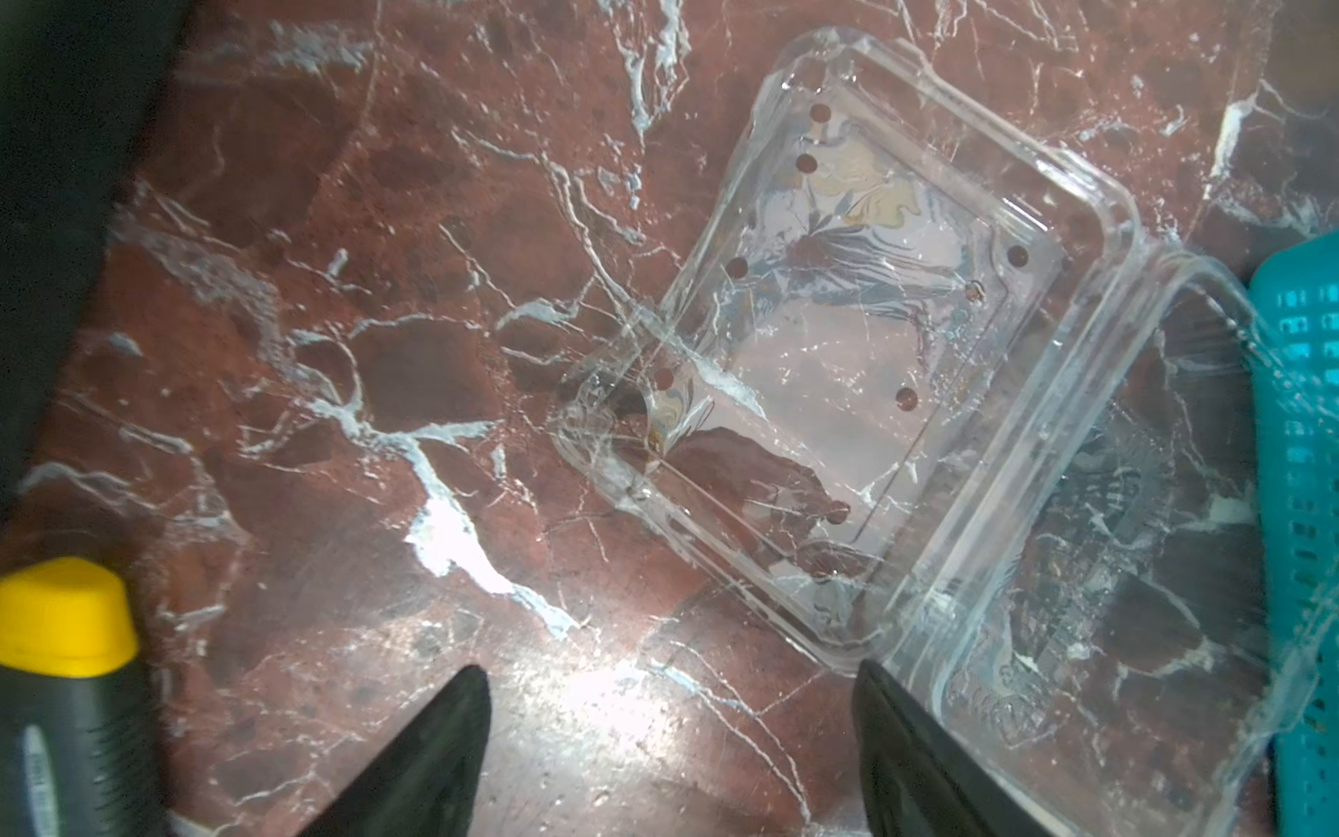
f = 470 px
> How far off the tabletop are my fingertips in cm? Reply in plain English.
The tips are 8.1 cm up.
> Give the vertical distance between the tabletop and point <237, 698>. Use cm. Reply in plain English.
It's 0.0 cm up.
